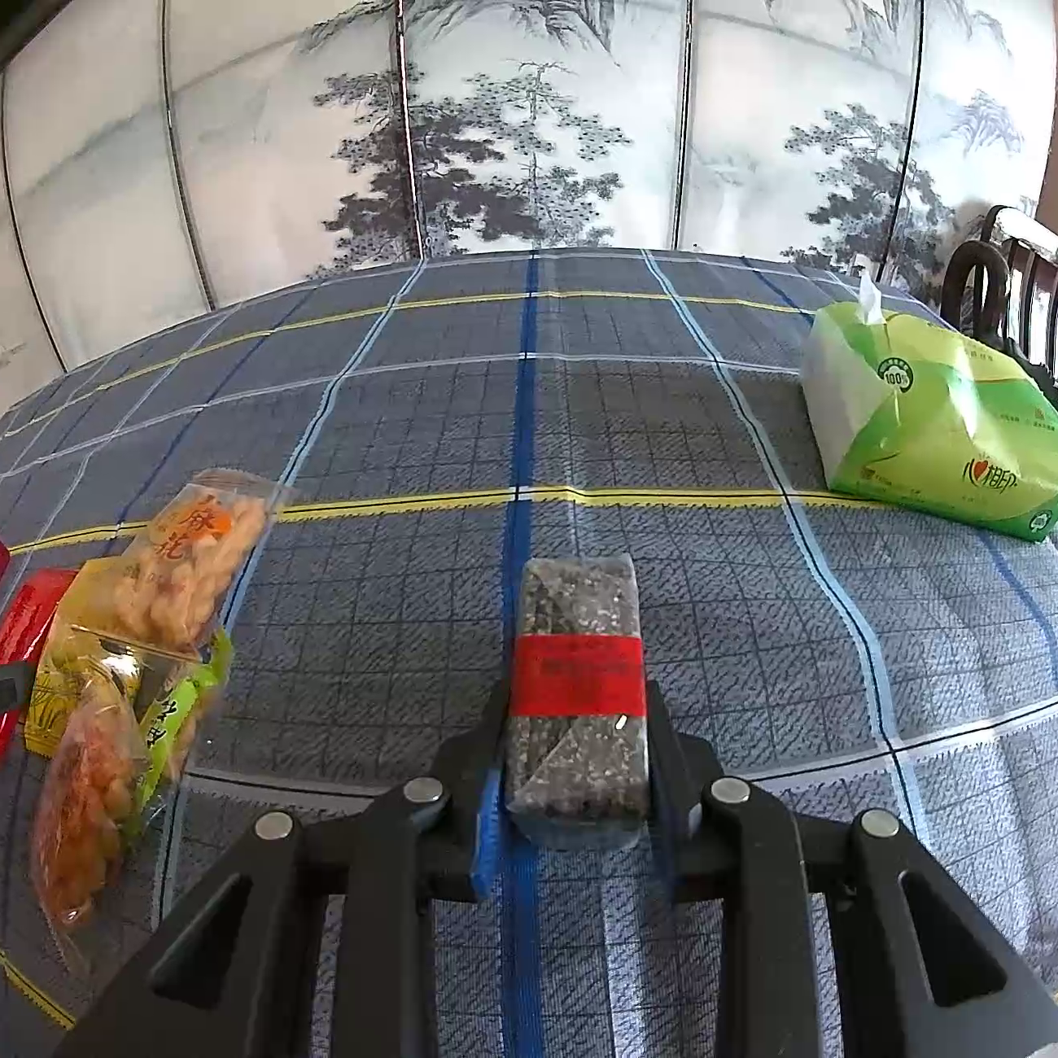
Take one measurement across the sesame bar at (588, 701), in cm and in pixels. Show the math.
Physical span: about 2.6 cm
Endpoints: (510, 703), (644, 700)
Span in the image = sqrt((644 - 510)^2 + (703 - 700)^2) = 134 px
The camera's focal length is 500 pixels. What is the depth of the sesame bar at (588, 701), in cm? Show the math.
Distance = focal length * physical span / span in the image = 500 * 2.6 / 134 = 9.7 cm
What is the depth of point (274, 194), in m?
0.611
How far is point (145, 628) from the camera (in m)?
0.106
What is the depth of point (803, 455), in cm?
20.2
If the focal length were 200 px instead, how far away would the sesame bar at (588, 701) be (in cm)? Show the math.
Distance = focal length * physical span / span in the image = 200 * 2.6 / 134 = 3.9 cm
